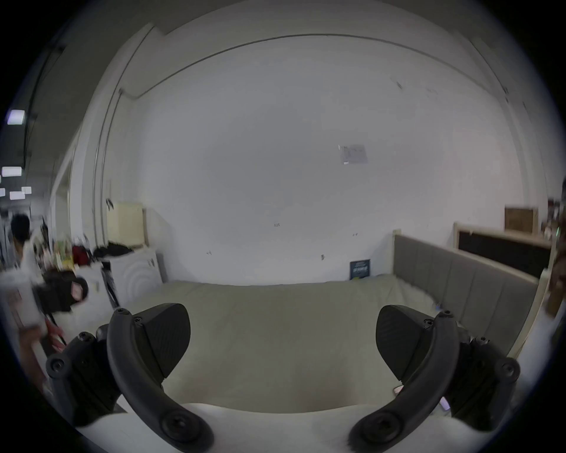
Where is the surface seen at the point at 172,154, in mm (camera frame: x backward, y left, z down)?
(-1384, 1141, -741)

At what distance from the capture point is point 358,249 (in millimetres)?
1238

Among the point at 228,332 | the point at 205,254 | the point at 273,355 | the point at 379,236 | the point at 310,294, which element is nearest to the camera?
the point at 273,355

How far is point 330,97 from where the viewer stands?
1.162 metres

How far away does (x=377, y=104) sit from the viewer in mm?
1098

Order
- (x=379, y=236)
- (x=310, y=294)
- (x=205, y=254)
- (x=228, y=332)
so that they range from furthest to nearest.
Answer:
(x=205, y=254), (x=379, y=236), (x=310, y=294), (x=228, y=332)

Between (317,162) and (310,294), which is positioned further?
(317,162)

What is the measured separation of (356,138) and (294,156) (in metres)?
0.546

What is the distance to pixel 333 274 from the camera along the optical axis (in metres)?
1.275

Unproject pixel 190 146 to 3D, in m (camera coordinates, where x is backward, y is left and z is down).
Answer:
(-1.352, 0.905, -0.779)

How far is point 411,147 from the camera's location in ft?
3.585

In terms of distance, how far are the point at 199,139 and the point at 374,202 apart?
5.436 ft

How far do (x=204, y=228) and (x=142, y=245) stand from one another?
2.722 ft

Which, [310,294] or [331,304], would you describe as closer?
[331,304]

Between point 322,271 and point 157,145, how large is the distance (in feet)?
7.072

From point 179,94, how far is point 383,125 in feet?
7.351

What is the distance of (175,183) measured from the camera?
139.7cm

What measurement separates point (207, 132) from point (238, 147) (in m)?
0.405

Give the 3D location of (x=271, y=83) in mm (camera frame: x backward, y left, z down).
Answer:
(-1208, 115, -1362)

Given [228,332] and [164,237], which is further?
[164,237]

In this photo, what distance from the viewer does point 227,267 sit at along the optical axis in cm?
137.8

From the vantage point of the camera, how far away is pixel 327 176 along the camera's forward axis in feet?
4.029

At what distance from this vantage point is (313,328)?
0.684 m
